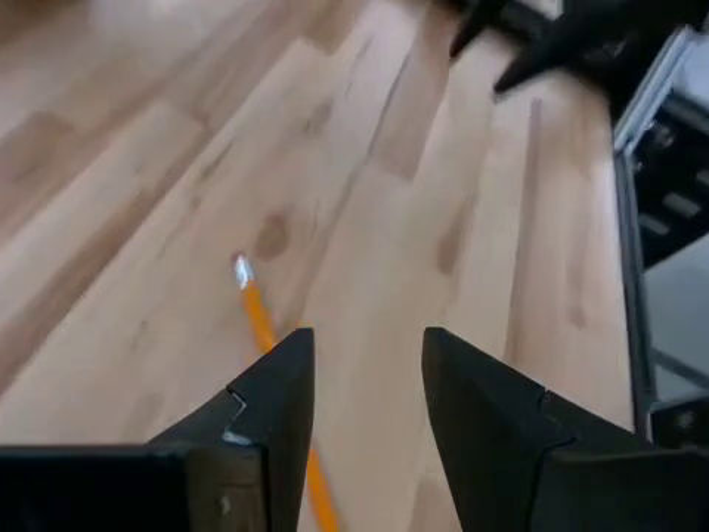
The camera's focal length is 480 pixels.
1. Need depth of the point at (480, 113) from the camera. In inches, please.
17.3 inches.
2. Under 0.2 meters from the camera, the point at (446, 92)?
Nope.
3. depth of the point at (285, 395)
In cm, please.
The point at (285, 395) sits about 7.1 centimeters away.
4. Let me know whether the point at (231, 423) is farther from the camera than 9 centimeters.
Nope.
